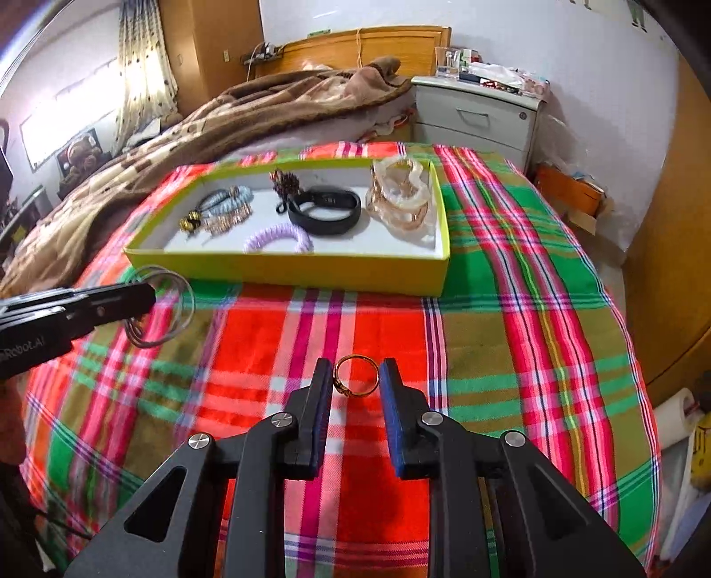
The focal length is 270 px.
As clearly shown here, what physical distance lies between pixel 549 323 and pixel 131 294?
258mm

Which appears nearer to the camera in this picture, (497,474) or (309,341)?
(497,474)

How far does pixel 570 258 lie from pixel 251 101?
1378mm

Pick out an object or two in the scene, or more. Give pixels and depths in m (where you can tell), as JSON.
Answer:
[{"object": "tray", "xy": [289, 271], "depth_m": 0.172}, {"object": "gold ring", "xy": [356, 377]}]

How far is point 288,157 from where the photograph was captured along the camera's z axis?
13.49 inches

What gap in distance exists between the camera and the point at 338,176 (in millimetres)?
267

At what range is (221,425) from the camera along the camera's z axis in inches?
4.89

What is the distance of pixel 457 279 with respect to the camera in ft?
0.586

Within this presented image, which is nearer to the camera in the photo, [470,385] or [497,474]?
[497,474]

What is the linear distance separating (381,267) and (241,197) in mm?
196

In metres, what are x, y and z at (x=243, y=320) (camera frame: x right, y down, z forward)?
(-0.072, 0.014, 0.168)

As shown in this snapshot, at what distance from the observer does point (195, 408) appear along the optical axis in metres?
0.130

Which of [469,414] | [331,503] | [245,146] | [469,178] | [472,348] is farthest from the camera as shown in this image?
[245,146]

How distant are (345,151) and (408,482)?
14.34 inches

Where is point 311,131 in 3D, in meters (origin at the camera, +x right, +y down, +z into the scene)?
(-0.101, -0.402, 0.565)

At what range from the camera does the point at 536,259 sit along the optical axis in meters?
0.186

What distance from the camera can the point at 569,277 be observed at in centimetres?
17.2

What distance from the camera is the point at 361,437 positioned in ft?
0.395
